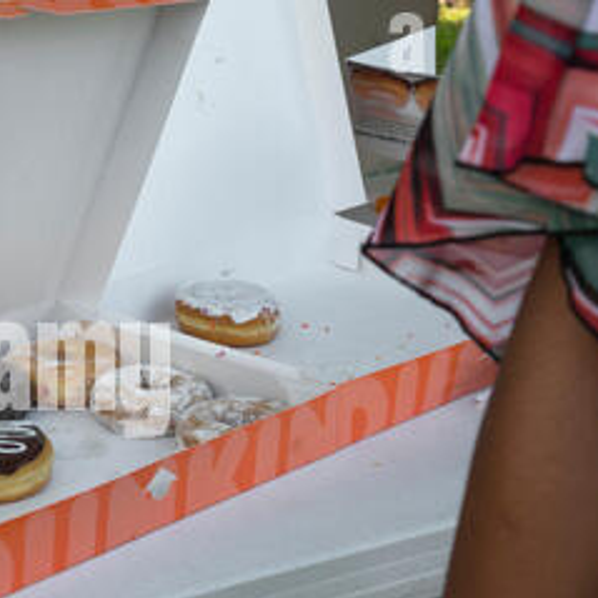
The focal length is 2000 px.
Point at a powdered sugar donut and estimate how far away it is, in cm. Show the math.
Location: (146, 399)
Opposite edges: (91, 406), (211, 389)
Span in the image = √((211 − 91)² + (406 − 389)²) = 121 px
True span ≈ 8.8 cm
Distance from the camera = focal length × true span / span in the image = 2000 × 8.8 / 121 = 145.5 cm
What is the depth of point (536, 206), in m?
0.851
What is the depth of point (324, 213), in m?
1.769
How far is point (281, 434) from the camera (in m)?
1.300
